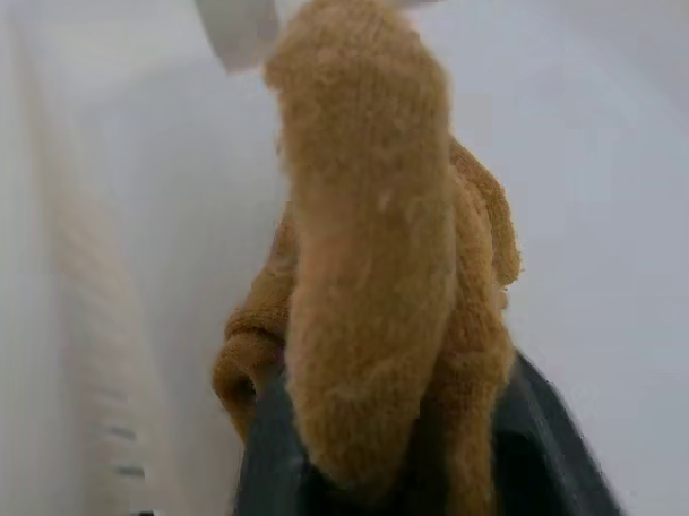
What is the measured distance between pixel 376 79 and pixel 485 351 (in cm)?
3.8

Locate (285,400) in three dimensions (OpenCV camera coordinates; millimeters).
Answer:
(-8, 20, 61)

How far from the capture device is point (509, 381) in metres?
0.062

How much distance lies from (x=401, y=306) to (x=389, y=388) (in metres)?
0.010

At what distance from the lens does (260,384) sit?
83 mm

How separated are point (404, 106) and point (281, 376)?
0.137 feet

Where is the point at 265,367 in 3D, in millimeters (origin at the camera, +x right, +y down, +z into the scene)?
(-15, 20, 83)

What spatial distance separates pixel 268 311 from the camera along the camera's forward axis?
0.086 meters

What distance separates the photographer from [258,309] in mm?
87

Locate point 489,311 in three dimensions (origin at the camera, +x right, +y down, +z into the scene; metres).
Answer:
(0.020, 0.007, 0.061)

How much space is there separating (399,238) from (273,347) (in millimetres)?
41

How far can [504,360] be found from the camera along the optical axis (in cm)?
6.1

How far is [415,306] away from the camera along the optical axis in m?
0.055

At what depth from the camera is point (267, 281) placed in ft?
0.301

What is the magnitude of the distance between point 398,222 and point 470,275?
0.015m

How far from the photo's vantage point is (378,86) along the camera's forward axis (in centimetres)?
5.4

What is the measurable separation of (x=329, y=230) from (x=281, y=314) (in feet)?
0.111

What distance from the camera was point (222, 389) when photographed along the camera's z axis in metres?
0.088
